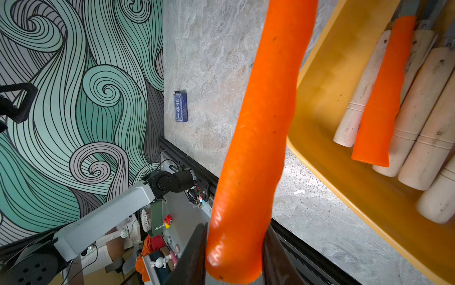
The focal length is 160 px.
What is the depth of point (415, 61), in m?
0.17
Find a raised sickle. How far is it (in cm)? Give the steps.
Position in the image: (258, 123)
Edge pixels: (234, 133), (286, 144)
Size in the image = sqrt((286 - 234)^2 + (144 - 133)^2) = 53 px
Real size ≈ 2.4 cm
Depth = focal length * real size / size in the image = 160 * 2.4 / 53 = 7.2 cm
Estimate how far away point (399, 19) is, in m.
0.17
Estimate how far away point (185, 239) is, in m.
0.69
